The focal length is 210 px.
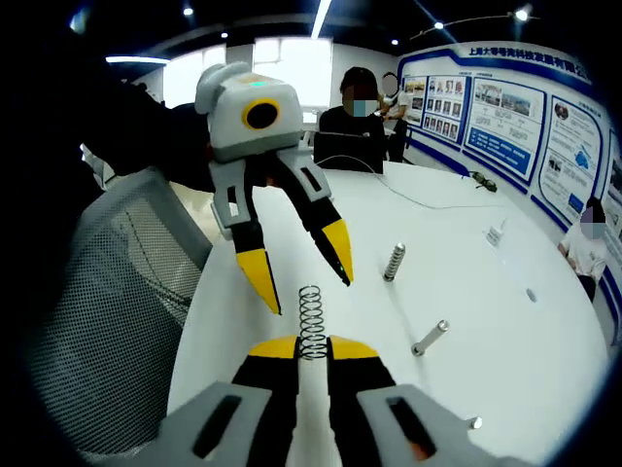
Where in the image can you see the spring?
(311, 317)

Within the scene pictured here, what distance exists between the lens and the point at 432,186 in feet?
1.904

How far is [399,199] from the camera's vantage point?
46.6 cm

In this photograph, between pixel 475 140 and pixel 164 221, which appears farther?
pixel 475 140

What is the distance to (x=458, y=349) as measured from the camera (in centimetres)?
17.4

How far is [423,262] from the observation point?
0.966 feet

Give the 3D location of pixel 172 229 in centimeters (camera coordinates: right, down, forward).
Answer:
(-20.5, -1.7, 24.5)

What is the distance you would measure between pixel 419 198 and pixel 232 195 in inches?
19.08

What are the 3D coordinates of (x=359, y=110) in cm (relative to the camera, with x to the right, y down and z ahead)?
(23.4, -67.7, 89.1)

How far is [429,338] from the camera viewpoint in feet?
0.525

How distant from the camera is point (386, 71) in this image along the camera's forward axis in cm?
319.9

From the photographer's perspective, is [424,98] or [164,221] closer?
[164,221]

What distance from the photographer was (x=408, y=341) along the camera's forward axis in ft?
0.627

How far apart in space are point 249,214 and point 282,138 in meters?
0.069

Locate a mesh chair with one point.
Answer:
[118,321]

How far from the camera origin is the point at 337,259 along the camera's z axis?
149mm

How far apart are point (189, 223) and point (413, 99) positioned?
14.131 feet

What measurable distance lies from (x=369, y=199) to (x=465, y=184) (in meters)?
0.574

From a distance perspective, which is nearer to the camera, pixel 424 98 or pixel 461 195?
pixel 461 195
